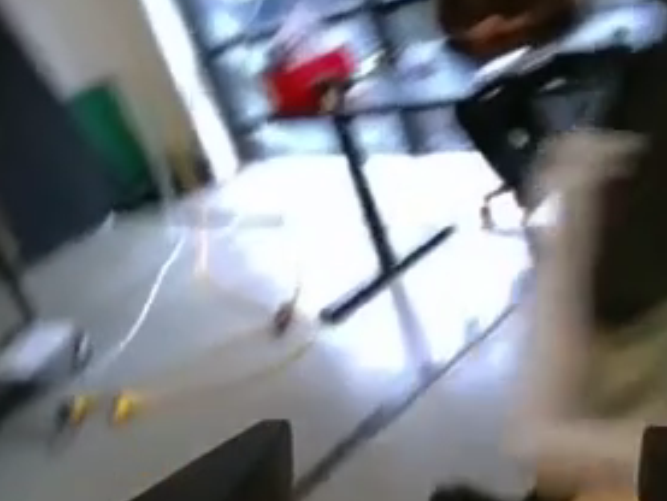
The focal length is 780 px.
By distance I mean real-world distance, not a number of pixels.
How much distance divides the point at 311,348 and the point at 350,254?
0.772 meters

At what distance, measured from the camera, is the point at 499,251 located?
300.2 cm

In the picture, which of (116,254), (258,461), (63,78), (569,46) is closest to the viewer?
(258,461)

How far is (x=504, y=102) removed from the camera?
6.133 feet

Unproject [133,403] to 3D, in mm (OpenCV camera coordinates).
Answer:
(-719, 558, 2841)

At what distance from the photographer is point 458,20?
2550mm

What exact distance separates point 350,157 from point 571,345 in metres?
2.859

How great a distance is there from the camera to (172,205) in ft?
17.050

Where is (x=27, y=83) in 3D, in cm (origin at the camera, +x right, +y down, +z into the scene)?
(-179.9, -97.8, 484.7)

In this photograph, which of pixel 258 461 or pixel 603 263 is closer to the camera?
pixel 258 461

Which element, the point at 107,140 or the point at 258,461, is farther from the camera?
the point at 107,140

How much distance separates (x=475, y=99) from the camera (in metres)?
1.945

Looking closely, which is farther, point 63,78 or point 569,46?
point 63,78

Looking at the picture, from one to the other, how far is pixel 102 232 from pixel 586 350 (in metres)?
5.287

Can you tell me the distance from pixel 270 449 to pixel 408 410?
2.178 m

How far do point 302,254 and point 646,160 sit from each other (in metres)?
3.528

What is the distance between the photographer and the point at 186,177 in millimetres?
5302

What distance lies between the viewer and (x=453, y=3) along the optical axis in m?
2.554

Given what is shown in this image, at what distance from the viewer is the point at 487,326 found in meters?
2.506

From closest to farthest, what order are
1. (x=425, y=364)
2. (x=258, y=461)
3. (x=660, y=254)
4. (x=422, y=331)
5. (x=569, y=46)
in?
(x=258, y=461) < (x=660, y=254) < (x=569, y=46) < (x=425, y=364) < (x=422, y=331)

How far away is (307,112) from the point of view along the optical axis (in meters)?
2.491

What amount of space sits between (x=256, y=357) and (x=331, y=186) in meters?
1.765

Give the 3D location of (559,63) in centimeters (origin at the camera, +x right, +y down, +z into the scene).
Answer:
(52.4, -42.7, 180.2)
